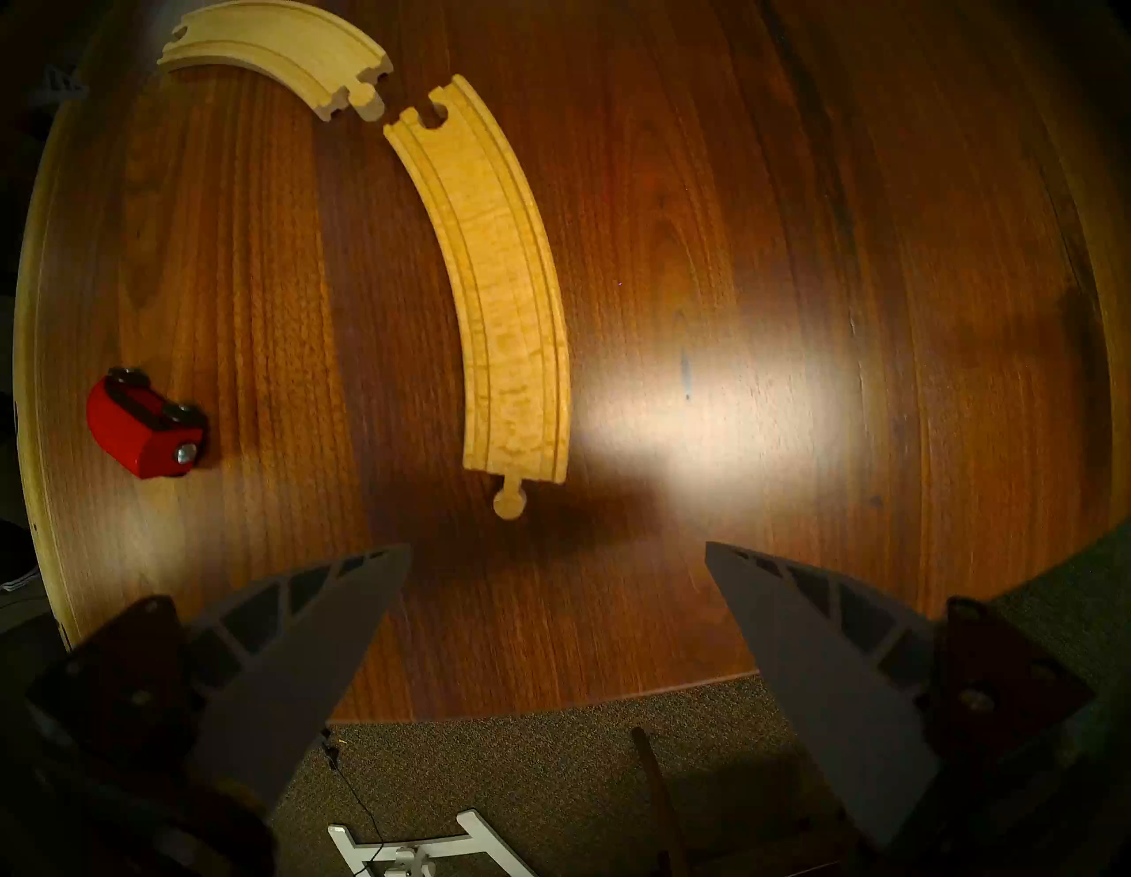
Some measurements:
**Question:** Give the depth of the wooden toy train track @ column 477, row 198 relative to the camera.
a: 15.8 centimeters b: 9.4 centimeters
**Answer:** a: 15.8 centimeters

